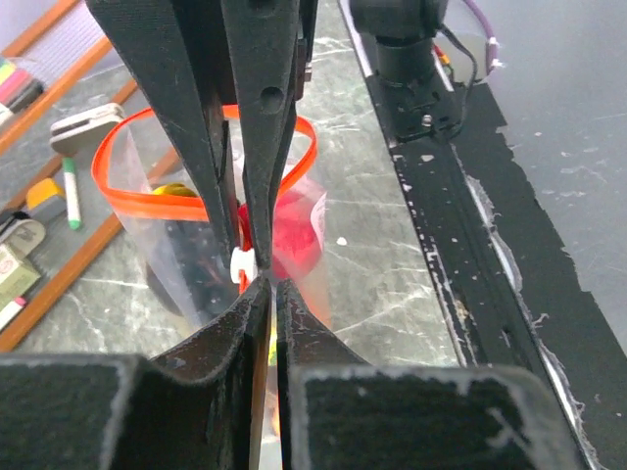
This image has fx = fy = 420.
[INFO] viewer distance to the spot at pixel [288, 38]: 12.2 cm
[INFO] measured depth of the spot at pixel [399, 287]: 40.0 cm
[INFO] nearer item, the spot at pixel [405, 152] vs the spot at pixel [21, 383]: The spot at pixel [21, 383]
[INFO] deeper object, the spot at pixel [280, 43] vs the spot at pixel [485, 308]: The spot at pixel [485, 308]
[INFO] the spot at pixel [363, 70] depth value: 54.3 cm
